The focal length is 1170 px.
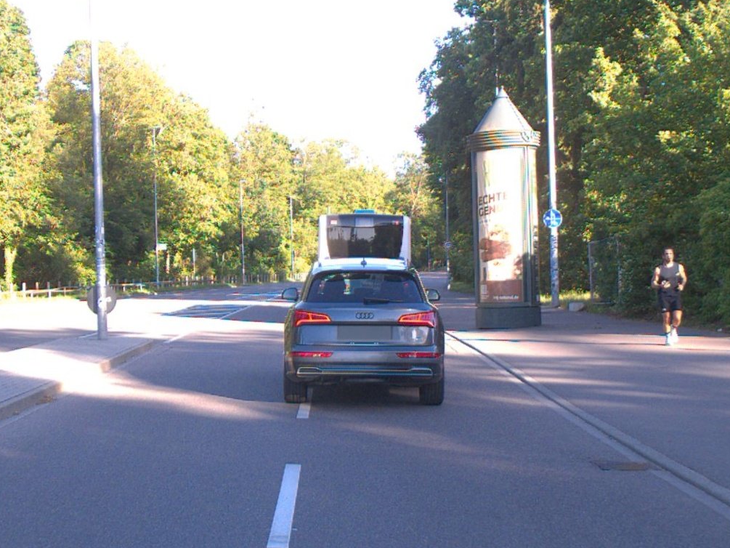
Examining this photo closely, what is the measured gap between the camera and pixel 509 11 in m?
55.3

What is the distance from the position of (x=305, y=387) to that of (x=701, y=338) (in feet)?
42.2

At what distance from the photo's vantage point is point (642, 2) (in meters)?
41.8

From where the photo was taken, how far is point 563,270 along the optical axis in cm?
4672

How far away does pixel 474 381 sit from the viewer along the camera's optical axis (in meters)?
16.8

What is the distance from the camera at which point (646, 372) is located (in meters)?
17.1

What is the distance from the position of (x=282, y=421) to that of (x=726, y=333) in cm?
1390

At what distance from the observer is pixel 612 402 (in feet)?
46.3

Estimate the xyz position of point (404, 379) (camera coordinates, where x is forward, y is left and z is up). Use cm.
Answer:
(1264, -41, -107)

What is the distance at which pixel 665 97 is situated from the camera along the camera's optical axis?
2888cm

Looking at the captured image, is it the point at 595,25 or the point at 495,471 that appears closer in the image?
the point at 495,471

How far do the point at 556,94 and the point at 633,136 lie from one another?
1543cm

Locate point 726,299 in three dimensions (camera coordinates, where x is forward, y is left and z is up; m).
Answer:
(23.76, -7.10, -0.48)

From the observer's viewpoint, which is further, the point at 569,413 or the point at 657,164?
the point at 657,164

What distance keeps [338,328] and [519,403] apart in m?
2.79

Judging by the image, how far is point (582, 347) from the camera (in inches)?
855

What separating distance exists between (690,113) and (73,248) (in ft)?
188

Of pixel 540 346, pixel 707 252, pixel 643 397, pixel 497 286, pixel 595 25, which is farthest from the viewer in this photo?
pixel 595 25

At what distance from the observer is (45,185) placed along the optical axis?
6806 cm

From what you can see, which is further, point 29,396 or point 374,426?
point 29,396

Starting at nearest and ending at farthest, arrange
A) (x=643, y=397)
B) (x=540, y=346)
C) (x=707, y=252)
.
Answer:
(x=643, y=397), (x=540, y=346), (x=707, y=252)

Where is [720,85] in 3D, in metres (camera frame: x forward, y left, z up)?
(25.98, -7.65, 3.88)

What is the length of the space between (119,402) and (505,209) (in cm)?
1520
